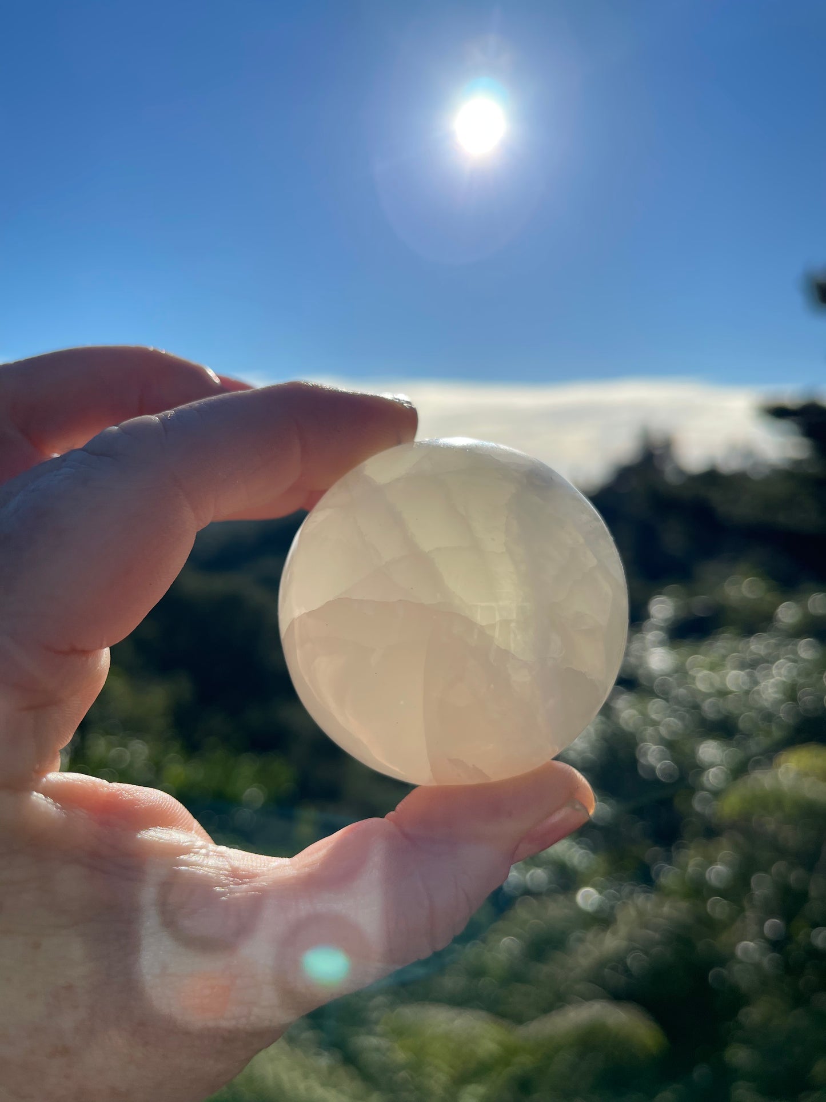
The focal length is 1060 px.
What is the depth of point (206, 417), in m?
0.163
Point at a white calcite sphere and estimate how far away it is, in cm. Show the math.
Location: (454, 611)
Edge pixels: (279, 601), (626, 624)
Span in the image = √((626 - 279)² + (624 - 601)²) = 348 px
Physical span ≈ 5.3 cm
Distance from the camera = focal length · physical span / span in the image = 1060 · 5.3 / 348 = 16.1 cm
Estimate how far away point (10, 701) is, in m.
0.142
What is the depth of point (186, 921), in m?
0.143
